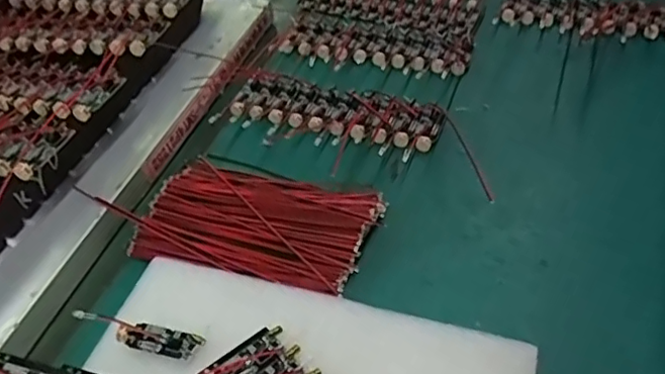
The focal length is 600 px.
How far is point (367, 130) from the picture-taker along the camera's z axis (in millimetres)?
422

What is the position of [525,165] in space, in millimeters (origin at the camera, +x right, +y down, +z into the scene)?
(126, -14, 395)

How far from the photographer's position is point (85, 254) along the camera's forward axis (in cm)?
36.4

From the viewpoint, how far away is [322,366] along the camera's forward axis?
296mm

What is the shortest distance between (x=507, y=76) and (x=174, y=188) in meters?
0.262

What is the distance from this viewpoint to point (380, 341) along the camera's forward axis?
30.5 centimetres

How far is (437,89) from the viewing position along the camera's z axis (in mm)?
443

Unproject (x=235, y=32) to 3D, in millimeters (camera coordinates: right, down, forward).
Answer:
(-81, -129, 505)

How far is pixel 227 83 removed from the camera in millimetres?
472

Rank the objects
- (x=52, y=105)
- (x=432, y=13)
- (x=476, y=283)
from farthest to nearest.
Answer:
(x=432, y=13) → (x=52, y=105) → (x=476, y=283)

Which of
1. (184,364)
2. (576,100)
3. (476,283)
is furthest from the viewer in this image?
(576,100)

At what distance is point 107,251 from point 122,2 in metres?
0.224

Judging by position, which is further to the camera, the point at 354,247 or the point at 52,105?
the point at 52,105

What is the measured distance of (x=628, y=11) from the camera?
1.631ft

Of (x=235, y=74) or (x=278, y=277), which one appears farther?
(x=235, y=74)

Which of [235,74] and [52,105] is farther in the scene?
[235,74]

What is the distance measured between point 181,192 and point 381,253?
13.1 centimetres

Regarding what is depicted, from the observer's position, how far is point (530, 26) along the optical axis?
506 millimetres

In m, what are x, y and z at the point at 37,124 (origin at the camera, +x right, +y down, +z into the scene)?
(-0.186, -0.039, 0.381)

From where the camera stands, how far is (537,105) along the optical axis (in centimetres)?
43.2

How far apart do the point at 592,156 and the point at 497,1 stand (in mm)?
187

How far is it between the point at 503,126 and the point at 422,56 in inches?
3.96

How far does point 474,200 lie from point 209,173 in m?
0.167
